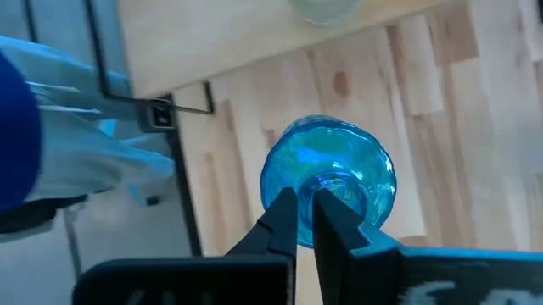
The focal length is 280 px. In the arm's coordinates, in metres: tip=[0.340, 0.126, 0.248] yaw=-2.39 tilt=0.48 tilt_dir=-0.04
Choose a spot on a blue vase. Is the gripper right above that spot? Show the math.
Blue vase: at (327, 155)
Going straight down, the gripper lands at: (354, 163)
Gap right in the image ≈ 0.008 m (measured in the arm's xy plane; from this camera angle, the point appears left of the landing spot)
Gap up in the image ≈ 0.017 m
Image right, in the arm's axes = (cos(yaw), sin(yaw)) = (cos(-2.39), sin(-2.39)) = (-0.731, -0.683)
Image up, in the arm's axes = (-sin(yaw), cos(yaw)) = (0.683, -0.731)
Move = gap right · image right + gap up · image up = 0.008 · (-0.731, -0.683) + 0.017 · (0.683, -0.731) = (0.006, -0.018) m
Goal = tip + move = (0.340, 0.126) + (0.006, -0.018) = (0.346, 0.108) m
Length of the move = √(0.006² + (-0.018)²) = 0.019 m
Lined up (within 0.02 m)? 0.019 < 0.02, so yes
